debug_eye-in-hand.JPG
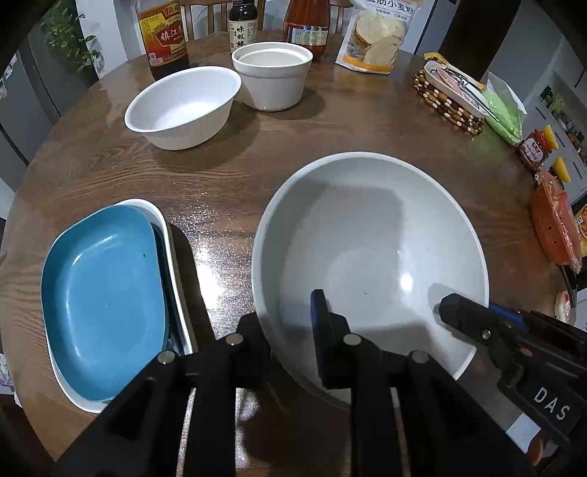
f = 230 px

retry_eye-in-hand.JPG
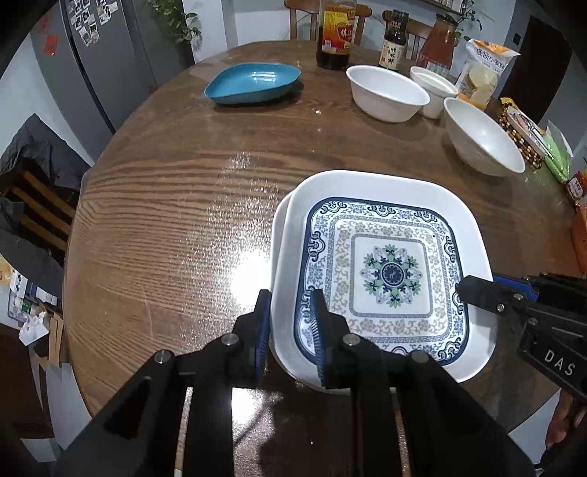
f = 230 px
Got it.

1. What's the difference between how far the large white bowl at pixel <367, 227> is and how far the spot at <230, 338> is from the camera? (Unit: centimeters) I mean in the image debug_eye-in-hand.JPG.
7.3 cm
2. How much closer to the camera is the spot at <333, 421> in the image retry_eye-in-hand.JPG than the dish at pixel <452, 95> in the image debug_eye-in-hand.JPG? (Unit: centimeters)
13.3 cm
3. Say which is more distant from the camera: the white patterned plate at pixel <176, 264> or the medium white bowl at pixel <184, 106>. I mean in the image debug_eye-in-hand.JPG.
the medium white bowl
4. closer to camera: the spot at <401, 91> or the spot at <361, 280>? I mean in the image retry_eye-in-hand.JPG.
the spot at <361, 280>
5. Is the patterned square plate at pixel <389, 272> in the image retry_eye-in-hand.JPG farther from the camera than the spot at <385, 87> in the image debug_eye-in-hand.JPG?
no
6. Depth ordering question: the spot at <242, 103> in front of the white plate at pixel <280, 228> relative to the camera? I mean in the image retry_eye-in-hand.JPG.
no
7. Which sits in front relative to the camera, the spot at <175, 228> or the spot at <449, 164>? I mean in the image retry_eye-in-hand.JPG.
the spot at <175, 228>
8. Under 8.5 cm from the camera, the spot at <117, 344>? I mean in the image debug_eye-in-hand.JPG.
no
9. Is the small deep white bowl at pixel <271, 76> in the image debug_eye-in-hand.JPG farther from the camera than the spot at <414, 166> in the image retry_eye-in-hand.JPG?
no
